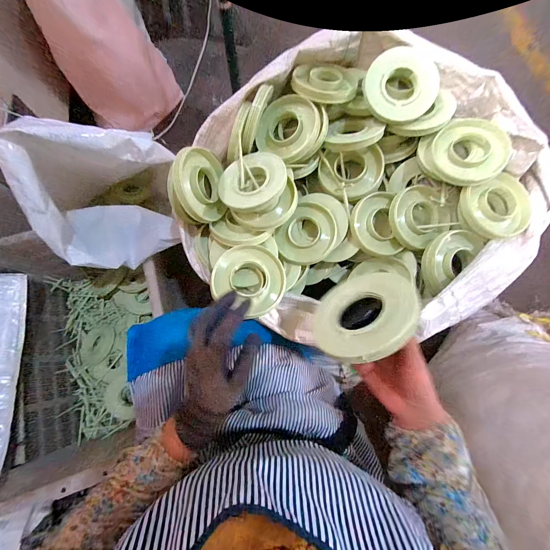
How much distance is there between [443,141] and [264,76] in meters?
0.367

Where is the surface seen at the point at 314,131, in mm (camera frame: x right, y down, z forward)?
(76, -271, 483)

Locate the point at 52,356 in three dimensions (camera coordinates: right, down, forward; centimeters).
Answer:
(-66.8, 24.4, 76.6)

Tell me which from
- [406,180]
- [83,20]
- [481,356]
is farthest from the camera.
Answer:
[83,20]

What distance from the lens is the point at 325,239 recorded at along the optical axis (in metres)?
0.527

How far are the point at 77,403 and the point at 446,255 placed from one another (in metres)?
1.072

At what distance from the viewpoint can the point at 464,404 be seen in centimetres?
54.4

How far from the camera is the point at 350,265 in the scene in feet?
1.991

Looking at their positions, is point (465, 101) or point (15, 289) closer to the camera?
point (465, 101)

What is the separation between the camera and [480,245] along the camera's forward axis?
0.500 metres

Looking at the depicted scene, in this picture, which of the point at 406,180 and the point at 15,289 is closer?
the point at 406,180

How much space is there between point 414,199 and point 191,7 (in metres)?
1.585

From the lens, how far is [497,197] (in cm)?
51.2

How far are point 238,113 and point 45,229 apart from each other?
475 millimetres

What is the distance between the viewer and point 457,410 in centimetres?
54.8

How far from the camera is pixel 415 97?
482 mm

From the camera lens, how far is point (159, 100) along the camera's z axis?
3.558ft

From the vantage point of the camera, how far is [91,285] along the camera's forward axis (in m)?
0.908

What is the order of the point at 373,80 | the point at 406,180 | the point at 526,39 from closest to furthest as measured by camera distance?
the point at 373,80 → the point at 406,180 → the point at 526,39

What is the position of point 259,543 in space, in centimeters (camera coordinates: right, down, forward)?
(-1.2, 21.3, 20.2)

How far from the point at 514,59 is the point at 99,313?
8.105ft

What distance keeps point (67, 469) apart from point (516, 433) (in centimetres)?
102.7

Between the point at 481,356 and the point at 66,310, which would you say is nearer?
the point at 481,356
